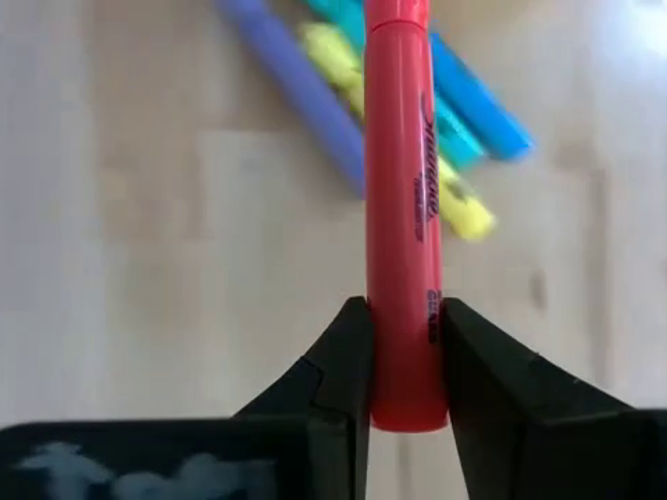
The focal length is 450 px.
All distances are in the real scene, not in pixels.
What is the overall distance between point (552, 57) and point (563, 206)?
8.2cm

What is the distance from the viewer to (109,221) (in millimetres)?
202

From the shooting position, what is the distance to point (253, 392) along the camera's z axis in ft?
0.71

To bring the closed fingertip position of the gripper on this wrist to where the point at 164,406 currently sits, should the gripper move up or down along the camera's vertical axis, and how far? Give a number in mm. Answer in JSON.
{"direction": "down", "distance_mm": 51}

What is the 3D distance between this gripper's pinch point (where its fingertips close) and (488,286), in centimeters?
14.3

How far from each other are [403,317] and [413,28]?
0.07 metres

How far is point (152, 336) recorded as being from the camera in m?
0.21

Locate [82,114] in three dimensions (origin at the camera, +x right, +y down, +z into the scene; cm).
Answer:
(-10.5, -5.7, 19.8)

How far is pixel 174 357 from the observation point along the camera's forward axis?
208 mm

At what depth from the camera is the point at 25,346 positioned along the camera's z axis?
0.647ft

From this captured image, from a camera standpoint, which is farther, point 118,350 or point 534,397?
point 118,350

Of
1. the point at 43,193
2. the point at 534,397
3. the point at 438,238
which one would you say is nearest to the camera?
the point at 534,397

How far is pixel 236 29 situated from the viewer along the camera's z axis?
0.685 feet

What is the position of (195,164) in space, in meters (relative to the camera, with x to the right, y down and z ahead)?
(-0.061, -0.038, 0.207)

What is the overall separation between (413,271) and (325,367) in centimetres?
3.1

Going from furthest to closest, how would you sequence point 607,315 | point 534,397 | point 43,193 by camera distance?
point 607,315 → point 43,193 → point 534,397

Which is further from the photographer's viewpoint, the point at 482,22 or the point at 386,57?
the point at 482,22

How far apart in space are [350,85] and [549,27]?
122 mm

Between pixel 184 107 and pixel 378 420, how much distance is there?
0.552 ft

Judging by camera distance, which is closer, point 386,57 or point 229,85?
point 386,57

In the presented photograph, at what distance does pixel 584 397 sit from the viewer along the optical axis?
0.194ft

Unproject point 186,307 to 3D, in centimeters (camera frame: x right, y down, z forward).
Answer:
(-6.5, 2.6, 20.9)

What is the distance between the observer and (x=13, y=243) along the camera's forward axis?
0.20m

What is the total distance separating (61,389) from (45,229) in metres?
0.07

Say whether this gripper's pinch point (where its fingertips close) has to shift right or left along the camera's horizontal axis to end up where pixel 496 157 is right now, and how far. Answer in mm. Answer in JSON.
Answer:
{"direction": "right", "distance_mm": 67}

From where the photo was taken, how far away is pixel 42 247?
197 millimetres

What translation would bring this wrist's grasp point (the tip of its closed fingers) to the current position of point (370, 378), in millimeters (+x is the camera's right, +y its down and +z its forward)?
(-13, 5, -25)
